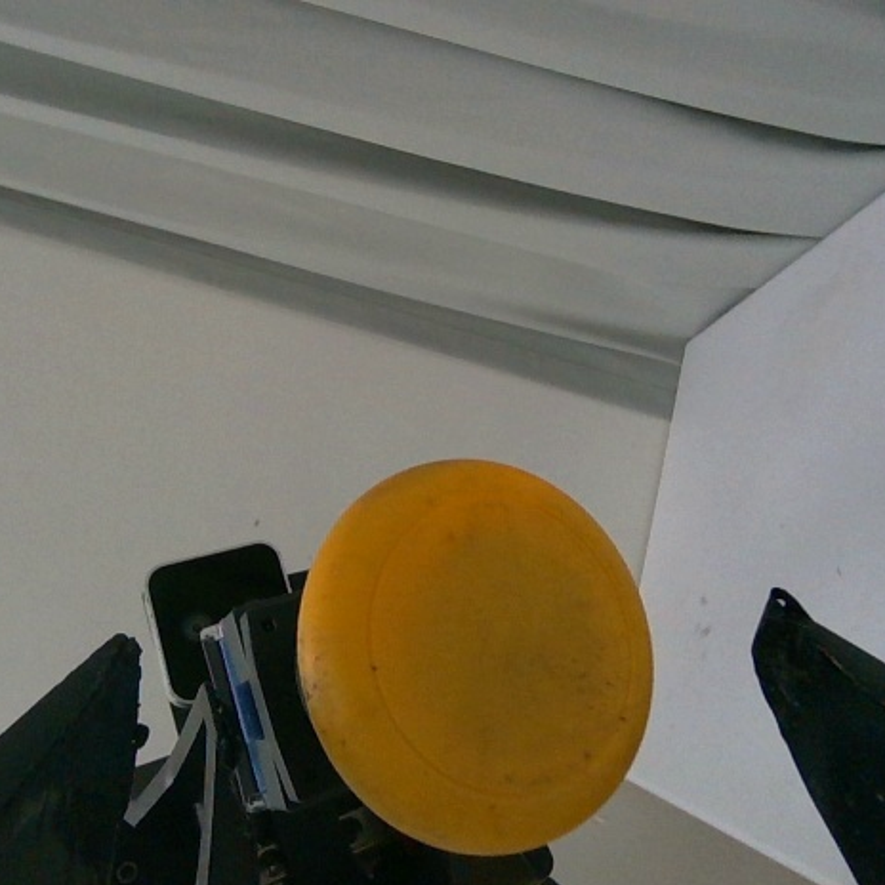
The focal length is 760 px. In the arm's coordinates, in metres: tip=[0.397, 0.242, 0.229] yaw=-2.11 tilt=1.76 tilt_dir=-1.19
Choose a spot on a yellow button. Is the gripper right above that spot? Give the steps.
Yellow button: at (477, 658)
Spot straight below the gripper: right of the image
Error right in the image: about 0.001 m
Error up in the image: about -0.025 m
Image right, in the arm's axes = (cos(yaw), sin(yaw)) = (cos(-2.11), sin(-2.11)) = (-0.513, -0.858)
Image up, in the arm's axes = (-sin(yaw), cos(yaw)) = (0.858, -0.513)
Move = error right * image right + error up * image up = 0.001 * (-0.513, -0.858) + (-0.025) * (0.858, -0.513) = (-0.022, 0.012) m
New position = tip + move = (0.397, 0.242) + (-0.022, 0.012) = (0.375, 0.254) m
Length of the move = sqrt((-0.022)^2 + 0.012^2) = 0.025 m
Lined up (within 0.02 m)? 0.025 >= 0.02, so no
